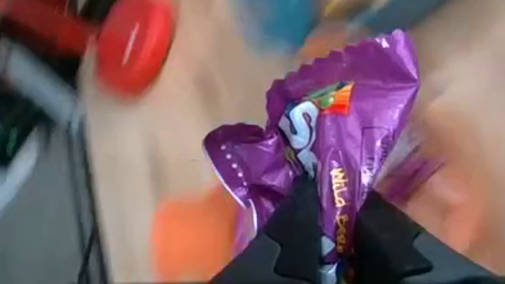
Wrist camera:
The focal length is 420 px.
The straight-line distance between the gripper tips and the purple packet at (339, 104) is 27 millimeters.
